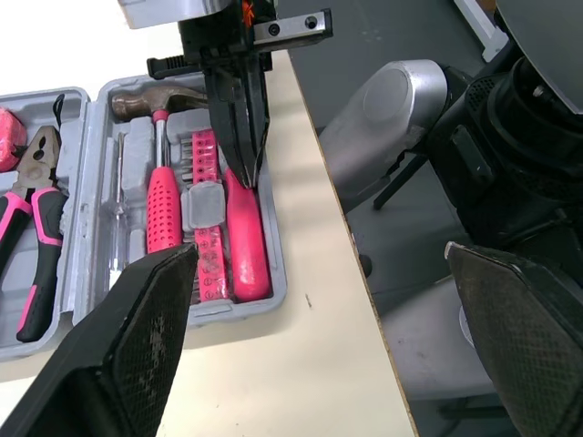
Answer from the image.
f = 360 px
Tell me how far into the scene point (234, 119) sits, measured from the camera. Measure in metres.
0.196 metres.
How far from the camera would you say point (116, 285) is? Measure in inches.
2.8 inches from the camera.
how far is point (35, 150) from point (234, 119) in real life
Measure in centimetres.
Somewhere around 15.9 centimetres.
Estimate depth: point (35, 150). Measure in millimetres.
It's 250 millimetres away.
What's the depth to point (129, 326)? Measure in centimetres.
It's about 6.1 centimetres away.
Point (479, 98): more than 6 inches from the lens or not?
yes
